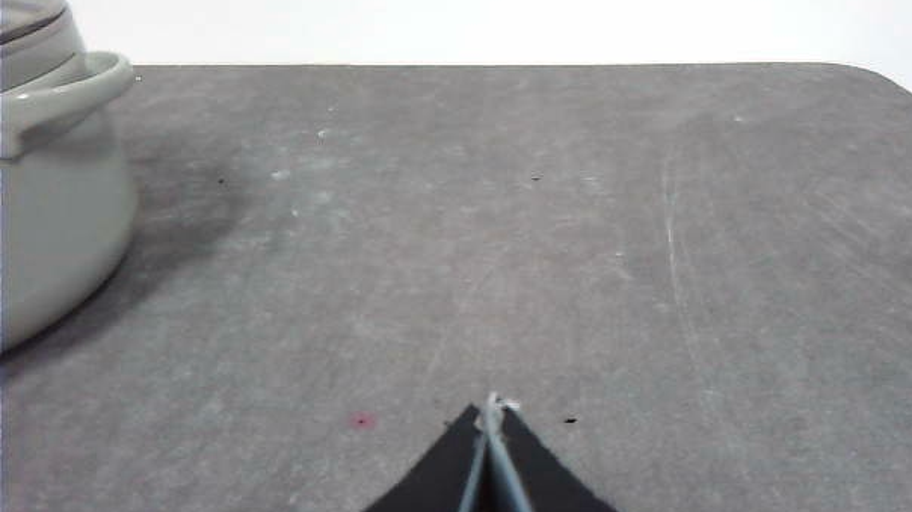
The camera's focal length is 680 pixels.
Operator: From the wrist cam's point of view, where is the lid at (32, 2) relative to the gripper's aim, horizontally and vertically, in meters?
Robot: Jog 0.215 m to the left and 0.082 m up.
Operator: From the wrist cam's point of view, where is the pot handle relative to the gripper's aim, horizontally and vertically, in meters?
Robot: Jog 0.180 m to the left and 0.041 m up.
